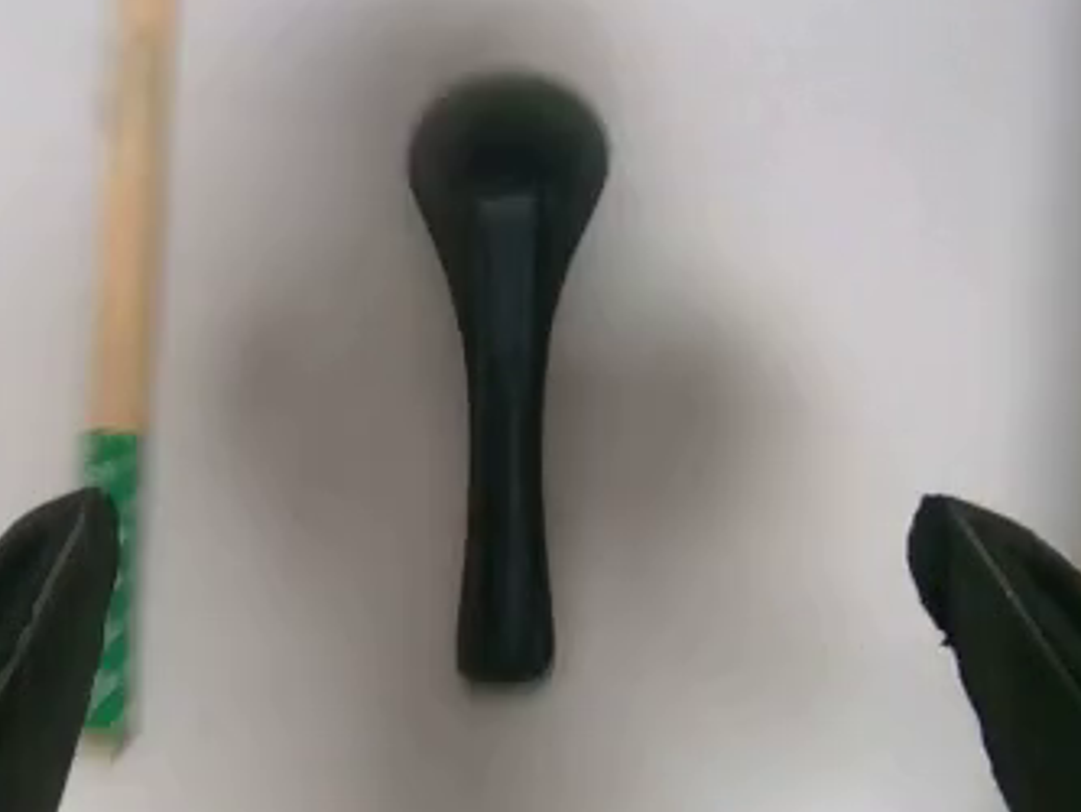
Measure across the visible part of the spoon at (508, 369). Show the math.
Actual size ~ 14.1 cm
Edges: (508, 76), (508, 683)
Apparent size = 683 - 76 = 607 px
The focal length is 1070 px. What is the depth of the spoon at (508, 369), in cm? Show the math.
Distance = focal length * actual size / apparent size = 1070 * 14.1 / 607 = 24.9 cm
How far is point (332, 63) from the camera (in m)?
0.256
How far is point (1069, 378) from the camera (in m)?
0.245
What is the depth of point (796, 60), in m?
0.251
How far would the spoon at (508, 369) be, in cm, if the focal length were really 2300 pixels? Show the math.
Distance = focal length * actual size / apparent size = 2300 * 14.1 / 607 = 53.4 cm
